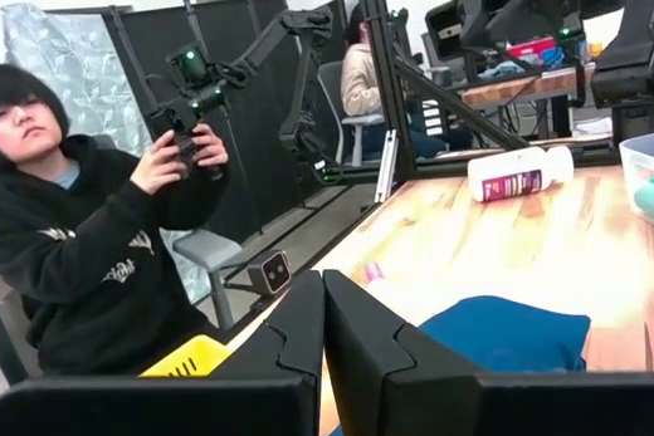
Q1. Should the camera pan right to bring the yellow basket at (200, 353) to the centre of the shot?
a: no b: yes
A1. a: no

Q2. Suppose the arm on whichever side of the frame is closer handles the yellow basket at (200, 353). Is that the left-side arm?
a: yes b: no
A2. a: yes

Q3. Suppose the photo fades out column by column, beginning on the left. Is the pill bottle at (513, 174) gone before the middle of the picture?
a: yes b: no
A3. b: no

